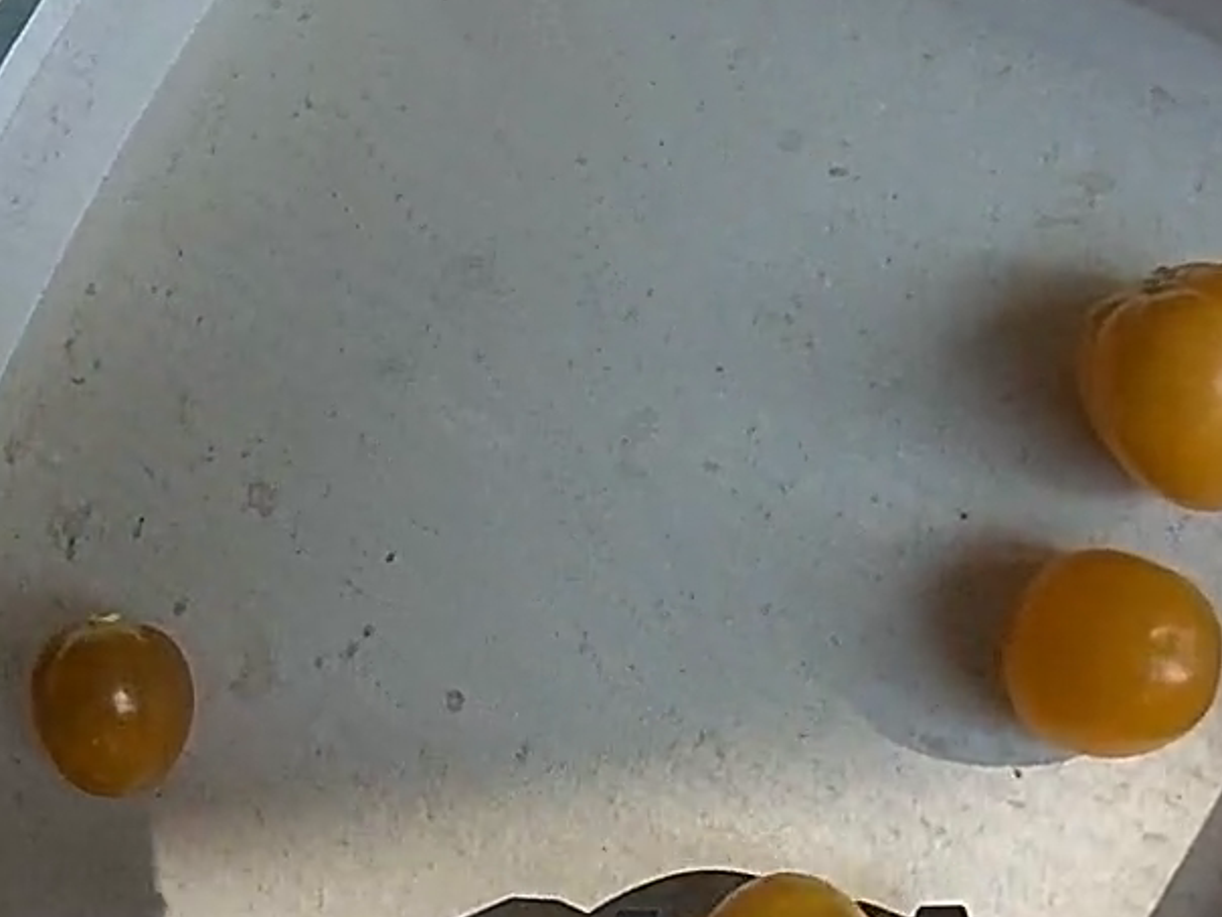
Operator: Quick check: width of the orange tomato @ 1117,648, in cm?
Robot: Probably around 2.0 cm.
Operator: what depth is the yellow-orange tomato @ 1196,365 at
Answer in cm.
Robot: Close to 10.7 cm.
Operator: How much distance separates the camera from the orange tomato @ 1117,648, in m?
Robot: Approximately 0.111 m.
